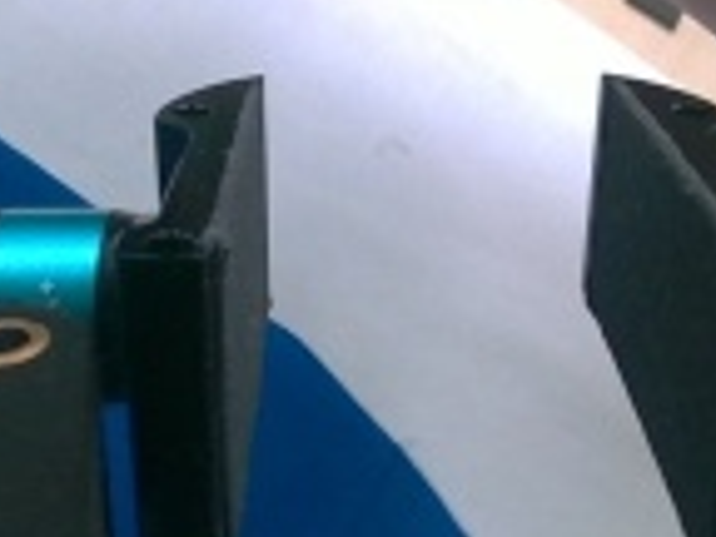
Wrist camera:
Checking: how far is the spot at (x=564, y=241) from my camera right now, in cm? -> Approximately 25.0 centimeters
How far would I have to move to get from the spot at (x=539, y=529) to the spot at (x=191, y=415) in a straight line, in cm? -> Approximately 12.6 centimeters
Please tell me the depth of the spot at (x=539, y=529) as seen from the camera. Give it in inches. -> Approximately 7.8 inches
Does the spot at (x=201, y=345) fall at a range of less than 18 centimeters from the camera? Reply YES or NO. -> YES
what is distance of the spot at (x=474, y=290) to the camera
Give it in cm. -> Approximately 22.7 centimeters
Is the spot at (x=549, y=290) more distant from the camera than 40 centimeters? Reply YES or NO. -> NO
